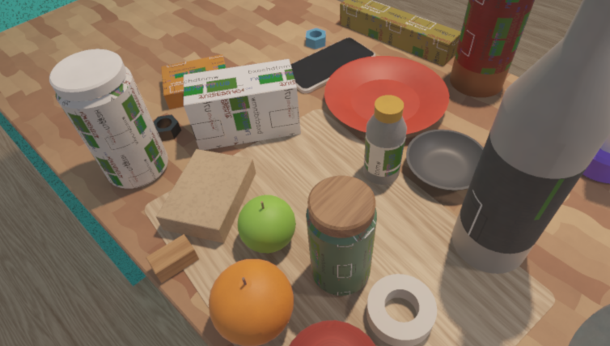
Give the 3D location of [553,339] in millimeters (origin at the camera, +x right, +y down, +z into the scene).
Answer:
(227, 151, 381)

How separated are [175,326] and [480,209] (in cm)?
117.0

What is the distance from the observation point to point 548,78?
278 millimetres

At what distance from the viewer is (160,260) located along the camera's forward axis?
0.43 m

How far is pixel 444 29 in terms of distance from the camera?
2.121 ft

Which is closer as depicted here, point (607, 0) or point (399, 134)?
point (607, 0)

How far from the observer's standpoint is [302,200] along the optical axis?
499mm

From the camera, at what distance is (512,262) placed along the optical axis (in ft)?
1.34

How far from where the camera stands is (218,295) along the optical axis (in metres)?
0.36

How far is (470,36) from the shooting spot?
54.8 centimetres

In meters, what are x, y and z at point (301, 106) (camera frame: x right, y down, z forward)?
(-0.005, -0.094, 0.609)

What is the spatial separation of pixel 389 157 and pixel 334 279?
0.511 ft

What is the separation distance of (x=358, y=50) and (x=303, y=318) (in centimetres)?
43.6

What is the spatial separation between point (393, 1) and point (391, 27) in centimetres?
202.6

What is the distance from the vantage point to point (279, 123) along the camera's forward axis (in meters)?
0.55

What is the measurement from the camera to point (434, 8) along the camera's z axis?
242.7 centimetres

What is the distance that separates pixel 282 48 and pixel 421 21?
0.23 m

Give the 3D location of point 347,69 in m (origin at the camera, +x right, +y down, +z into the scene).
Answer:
(0.063, -0.153, 0.630)

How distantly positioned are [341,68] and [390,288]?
1.144 feet
